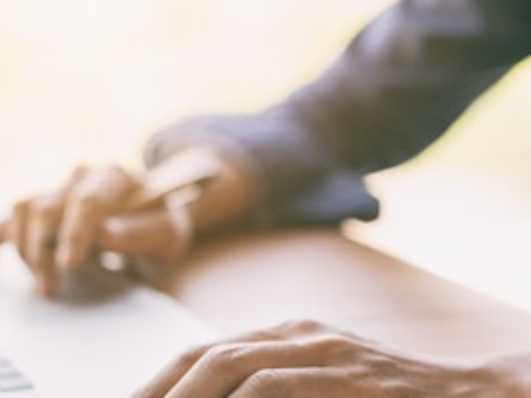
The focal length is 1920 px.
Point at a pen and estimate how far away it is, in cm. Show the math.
Position in the image: (173, 183)
Edges: (120, 208), (216, 161)
Apparent size = √((216 - 120)² + (208 - 161)²) = 107 px
True size ≈ 5.8 cm
Distance = focal length × true size / apparent size = 1920 × 5.8 / 107 = 104.1 cm
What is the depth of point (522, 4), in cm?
110.5
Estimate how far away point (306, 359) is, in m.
0.732
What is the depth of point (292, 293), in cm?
94.7
